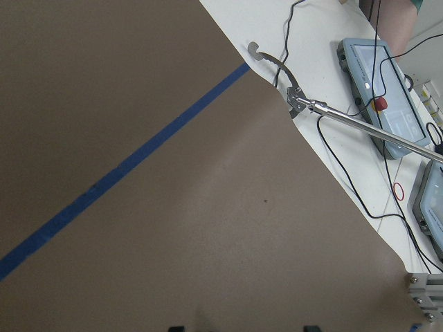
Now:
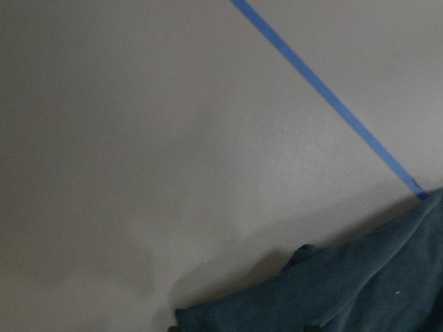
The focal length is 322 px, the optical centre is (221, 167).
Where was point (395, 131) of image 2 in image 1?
out of view
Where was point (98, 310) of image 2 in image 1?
out of view
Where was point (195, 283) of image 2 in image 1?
out of view
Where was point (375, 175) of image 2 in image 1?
out of view
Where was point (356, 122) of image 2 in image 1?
out of view
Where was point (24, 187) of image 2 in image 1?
out of view
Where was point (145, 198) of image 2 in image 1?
out of view
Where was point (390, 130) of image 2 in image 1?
out of view
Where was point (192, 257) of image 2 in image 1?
out of view
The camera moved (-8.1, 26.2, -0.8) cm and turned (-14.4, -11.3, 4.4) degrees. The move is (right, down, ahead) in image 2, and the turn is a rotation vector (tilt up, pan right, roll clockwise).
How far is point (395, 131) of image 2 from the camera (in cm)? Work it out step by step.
Same point in image 1: out of view, so can't triangulate
Depth ~ 28.1 cm
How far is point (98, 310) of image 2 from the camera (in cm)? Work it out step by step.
Same point in image 1: out of view, so can't triangulate
Depth ~ 17.5 cm
